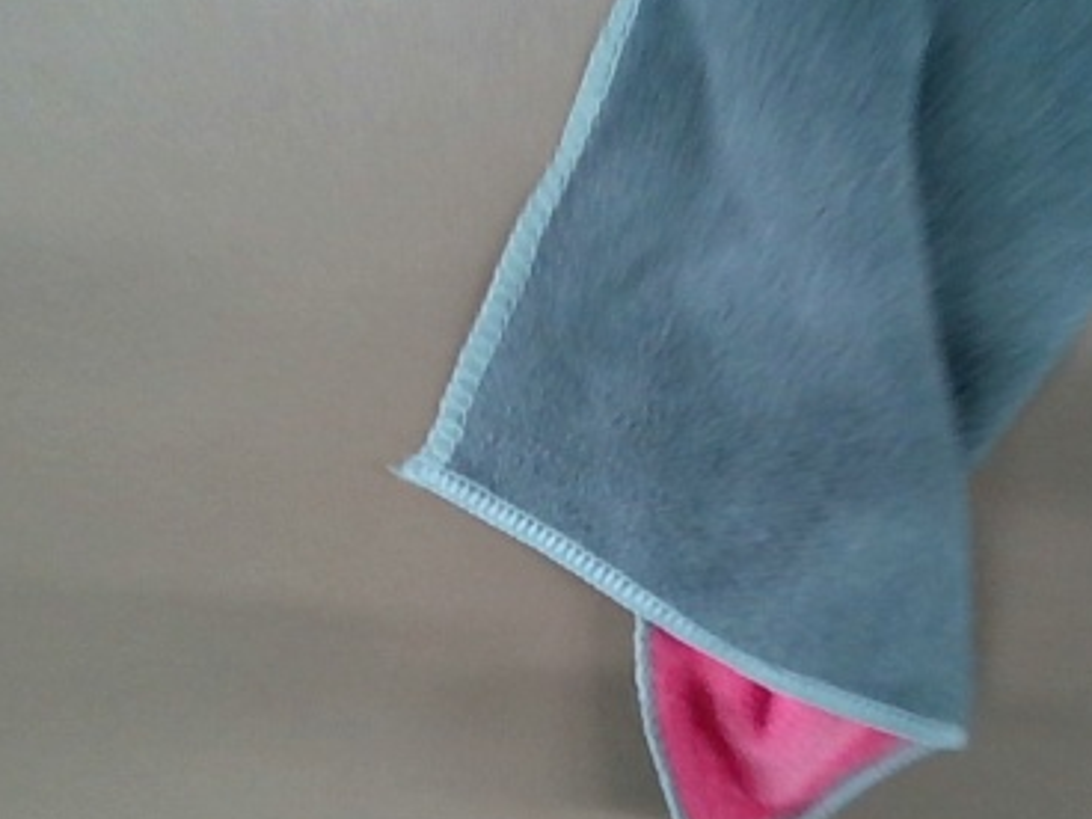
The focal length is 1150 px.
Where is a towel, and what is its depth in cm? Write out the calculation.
Pixel: (959, 1)
Endpoints: (585, 77), (1079, 330)
Span in pixels = sqrt((1079 - 585)^2 + (330 - 77)^2) = 555 px
Physical span: about 11.0 cm
Distance = focal length * physical span / span in pixels = 1150 * 11.0 / 555 = 22.8 cm
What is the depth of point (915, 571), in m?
0.230
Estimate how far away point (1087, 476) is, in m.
0.242
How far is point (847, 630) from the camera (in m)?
0.234
